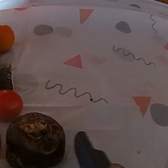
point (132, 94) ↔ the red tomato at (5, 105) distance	13.3 cm.
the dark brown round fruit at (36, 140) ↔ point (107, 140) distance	6.4 cm.
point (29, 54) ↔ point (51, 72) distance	4.4 cm.
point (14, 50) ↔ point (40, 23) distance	7.7 cm.
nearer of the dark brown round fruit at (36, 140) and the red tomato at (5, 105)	The dark brown round fruit.
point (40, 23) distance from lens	25.7 cm.
